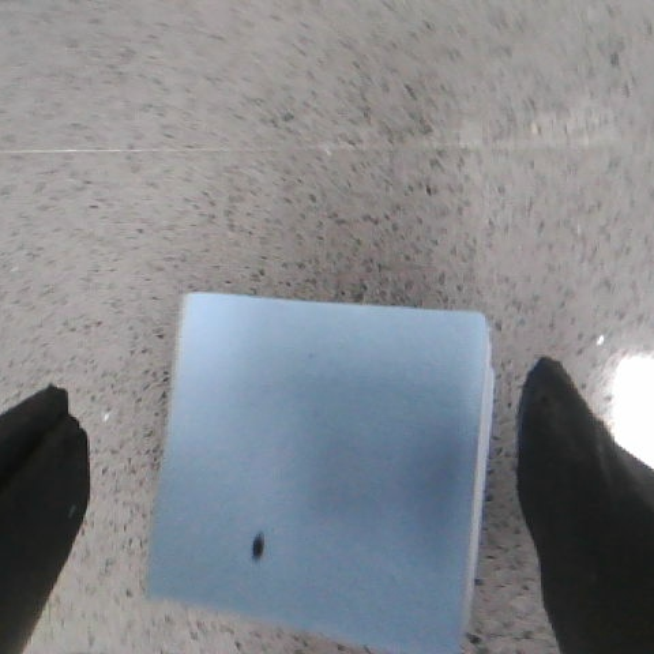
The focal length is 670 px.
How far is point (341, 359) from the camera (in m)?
0.12
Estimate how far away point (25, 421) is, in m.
0.09
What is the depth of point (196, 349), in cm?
12.6
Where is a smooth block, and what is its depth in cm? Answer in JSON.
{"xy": [320, 500], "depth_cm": 11.6}
